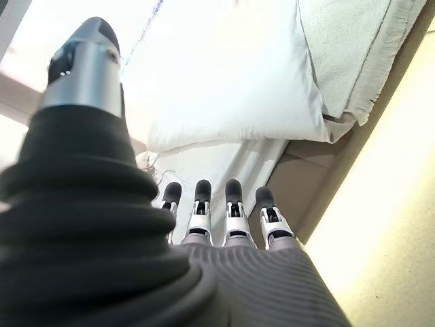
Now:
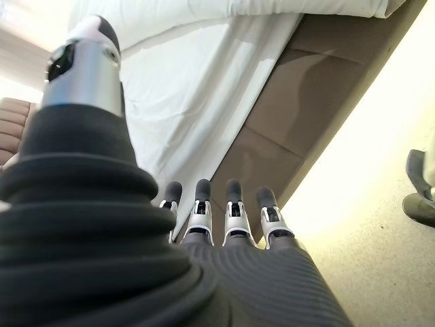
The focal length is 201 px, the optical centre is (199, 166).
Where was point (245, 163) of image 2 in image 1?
[257, 231]
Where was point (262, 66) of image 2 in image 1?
[267, 164]
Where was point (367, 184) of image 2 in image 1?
[363, 258]
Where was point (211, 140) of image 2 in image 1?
hidden
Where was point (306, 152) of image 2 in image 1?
[298, 226]
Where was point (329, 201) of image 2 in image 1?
[334, 271]
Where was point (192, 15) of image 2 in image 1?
[220, 137]
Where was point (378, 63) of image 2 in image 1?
[342, 167]
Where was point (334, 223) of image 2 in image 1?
[339, 292]
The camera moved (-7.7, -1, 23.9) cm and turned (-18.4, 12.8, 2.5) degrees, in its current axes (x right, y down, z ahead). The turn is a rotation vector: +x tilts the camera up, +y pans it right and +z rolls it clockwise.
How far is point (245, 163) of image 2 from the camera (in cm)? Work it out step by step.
Same point in image 1: (257, 231)
Lens distortion: small
With the camera's turn undone = (257, 231) rotated by (18.4, -12.8, -2.5) degrees = (210, 162)
Parallax in x = 210 - 245 = -35 px
Pixels from centre = 210 - 199 = 11 px
Depth = (focal length * move right - pixels from centre * move ahead) / parallax = (201 * (-7.7) - 11 * 23.9) / (-35) = (-1547.7 - 262.9) / (-35) = -1810.6 / (-35) = 51.7 cm
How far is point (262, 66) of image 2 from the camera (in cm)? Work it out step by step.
Same point in image 1: (267, 164)
Lens distortion: small
With the camera's turn undone = (267, 164) rotated by (18.4, -12.8, -2.5) degrees = (220, 96)
Parallax in x = 220 - 262 = -42 px
Pixels from centre = 220 - 199 = 21 px
Depth = (focal length * move right - pixels from centre * move ahead) / parallax = (201 * (-7.7) - 21 * 23.9) / (-42) = (-1547.7 - 501.9) / (-42) = -2049.6 / (-42) = 48.8 cm
